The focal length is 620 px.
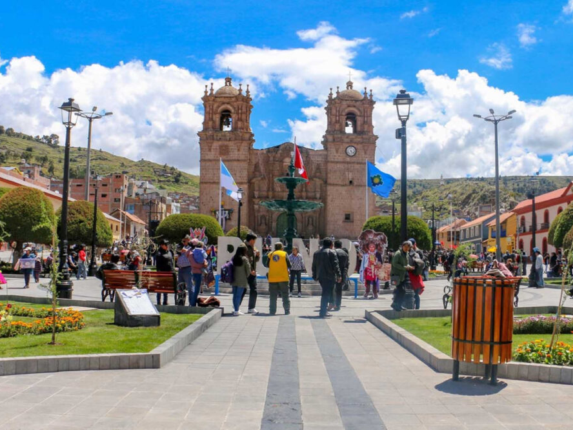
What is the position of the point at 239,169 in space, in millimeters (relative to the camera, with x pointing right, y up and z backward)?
(-4296, 4184, -56705)

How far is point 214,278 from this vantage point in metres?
16.4

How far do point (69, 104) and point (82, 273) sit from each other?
12426 mm

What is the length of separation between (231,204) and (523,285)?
1391 inches

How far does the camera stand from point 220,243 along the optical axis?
18473 mm

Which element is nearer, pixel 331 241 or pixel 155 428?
pixel 155 428

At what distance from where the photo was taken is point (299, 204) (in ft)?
62.1

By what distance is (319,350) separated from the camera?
7608 mm

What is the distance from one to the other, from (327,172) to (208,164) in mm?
11065

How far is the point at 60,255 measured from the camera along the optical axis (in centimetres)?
1516

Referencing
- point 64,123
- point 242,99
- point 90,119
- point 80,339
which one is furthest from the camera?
point 242,99

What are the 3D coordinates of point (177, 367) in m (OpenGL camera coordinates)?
(-1.13, -1.58, -6.40)

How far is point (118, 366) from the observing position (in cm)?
622

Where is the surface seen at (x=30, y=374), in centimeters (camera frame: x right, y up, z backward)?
(-243, -151, -590)

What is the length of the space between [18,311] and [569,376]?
8.39 m

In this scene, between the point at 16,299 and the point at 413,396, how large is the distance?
9.92 meters

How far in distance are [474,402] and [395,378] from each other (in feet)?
3.56

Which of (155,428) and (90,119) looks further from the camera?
(90,119)

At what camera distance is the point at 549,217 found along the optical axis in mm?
50672

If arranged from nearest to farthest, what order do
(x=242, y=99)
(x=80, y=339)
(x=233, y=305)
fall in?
(x=80, y=339)
(x=233, y=305)
(x=242, y=99)

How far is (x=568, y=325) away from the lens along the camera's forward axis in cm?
876

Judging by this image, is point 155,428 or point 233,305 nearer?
point 155,428

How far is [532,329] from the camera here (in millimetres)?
8646
